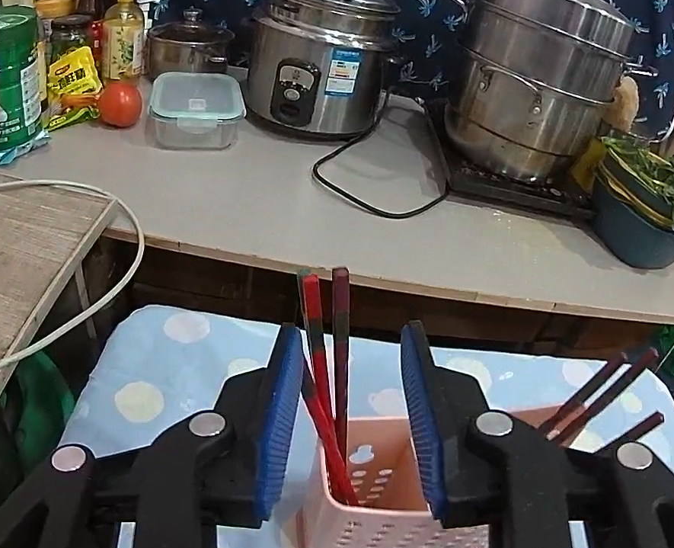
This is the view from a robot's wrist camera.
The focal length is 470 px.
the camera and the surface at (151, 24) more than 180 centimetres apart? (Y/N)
N.

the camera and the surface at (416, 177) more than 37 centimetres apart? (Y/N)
Y.

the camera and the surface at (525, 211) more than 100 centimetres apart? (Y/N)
N.

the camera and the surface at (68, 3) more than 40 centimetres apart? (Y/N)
Y.

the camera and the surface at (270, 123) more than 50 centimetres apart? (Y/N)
Y.

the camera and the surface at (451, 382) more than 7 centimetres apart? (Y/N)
Y.

